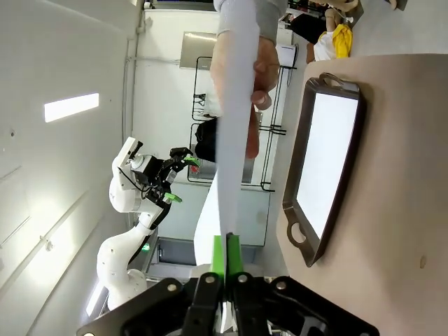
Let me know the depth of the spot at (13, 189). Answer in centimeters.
152.3 centimeters
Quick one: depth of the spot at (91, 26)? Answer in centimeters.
230.3 centimeters
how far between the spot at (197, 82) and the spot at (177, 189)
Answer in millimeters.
1936 millimeters
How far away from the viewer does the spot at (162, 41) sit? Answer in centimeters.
358.5 centimeters
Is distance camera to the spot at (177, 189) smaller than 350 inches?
yep
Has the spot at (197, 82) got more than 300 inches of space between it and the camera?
nope
